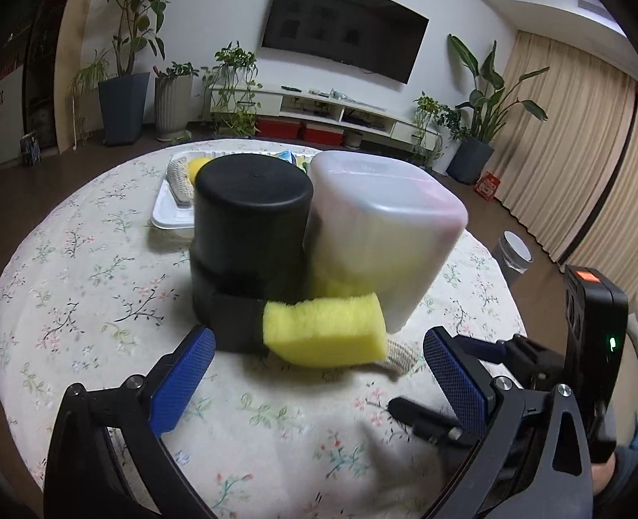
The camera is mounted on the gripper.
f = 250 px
- distance the translucent white container located at 382,236 to the black round container located at 250,223 (cm): 7.0
- the point at 427,100 camera depth (cm): 182.8
- farther from camera (the white tray located at 172,207 vs the yellow sponge located at 324,328): white tray
- camera depth of the black round container located at 250,223 (cm): 12.0
- camera range to the translucent white container located at 382,236 (cm): 13.6
